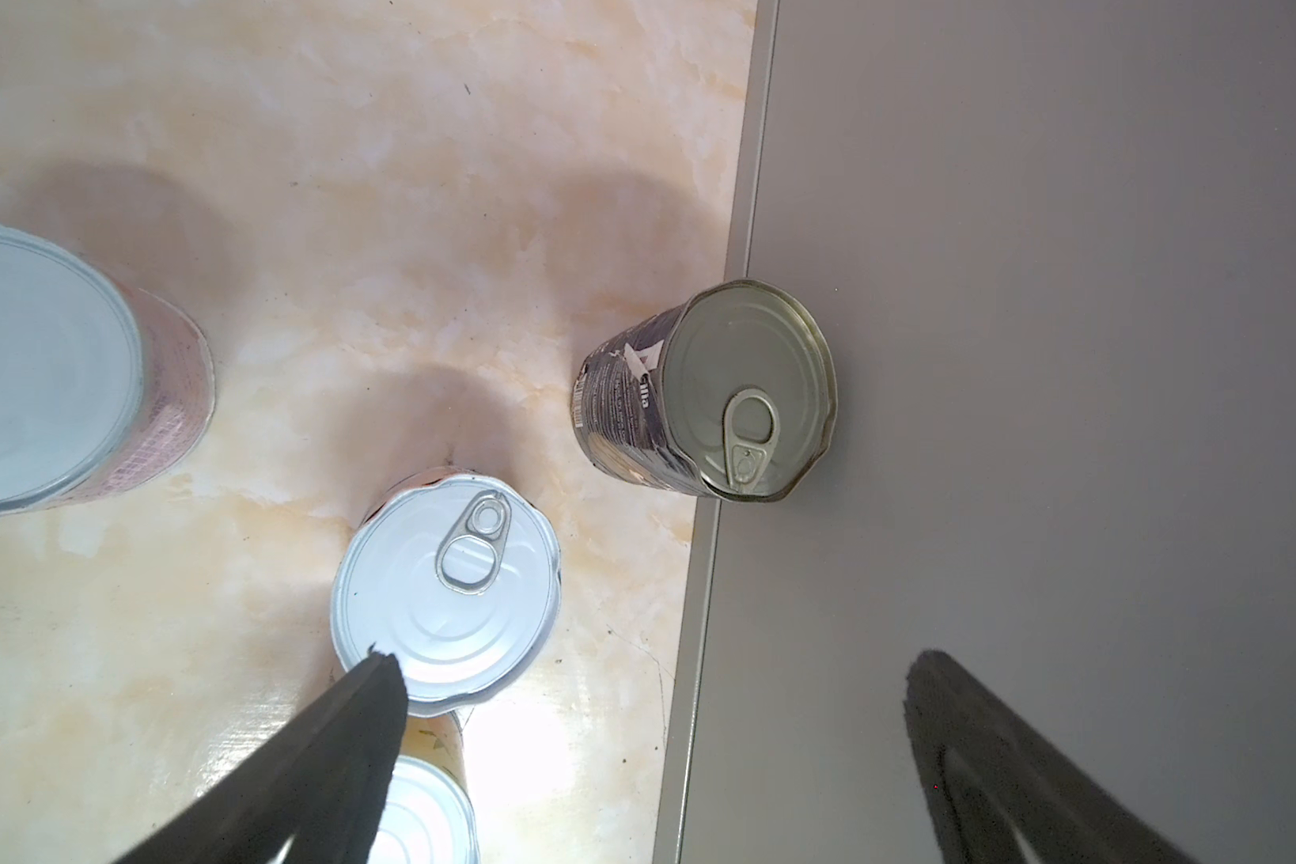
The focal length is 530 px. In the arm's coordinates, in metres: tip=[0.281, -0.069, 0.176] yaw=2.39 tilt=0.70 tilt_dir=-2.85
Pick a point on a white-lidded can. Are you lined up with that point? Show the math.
White-lidded can: pixel (48, 377)
Going straight down, the gripper lands at: (527, 573)
Gap right in the image ≈ -0.132 m
Gap up in the image ≈ 0.060 m
Image right, in the arm's axes = (cos(yaw), sin(yaw)) = (cos(2.39), sin(2.39)) = (-0.731, 0.683)
Image up, in the arm's axes = (-sin(yaw), cos(yaw)) = (-0.683, -0.731)
Move = gap right · image right + gap up · image up = -0.132 · (-0.731, 0.683) + 0.060 · (-0.683, -0.731) = (0.056, -0.134) m
Target = tip + move = (0.281, -0.069) + (0.056, -0.134) = (0.337, -0.203) m
Distance to move = √(0.056² + (-0.134)²) = 0.145 m
Lined up (within 0.02 m)? 0.145 ≥ 0.02, so no
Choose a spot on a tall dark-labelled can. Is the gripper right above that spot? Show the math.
Tall dark-labelled can: pixel (707, 393)
Going straight down, the gripper lands at: (527, 573)
Gap right in the image ≈ 0.051 m
Gap up in the image ≈ 0.058 m
Image right, in the arm's axes = (cos(yaw), sin(yaw)) = (cos(2.39), sin(2.39)) = (-0.731, 0.683)
Image up, in the arm's axes = (-sin(yaw), cos(yaw)) = (-0.683, -0.731)
Move = gap right · image right + gap up · image up = 0.051 · (-0.731, 0.683) + 0.058 · (-0.683, -0.731) = (-0.077, -0.008) m
Target = tip + move = (0.281, -0.069) + (-0.077, -0.008) = (0.204, -0.077) m
Distance to move = √((-0.077)² + (-0.008)²) = 0.077 m
Lined up (within 0.02 m)? 0.077 ≥ 0.02, so no
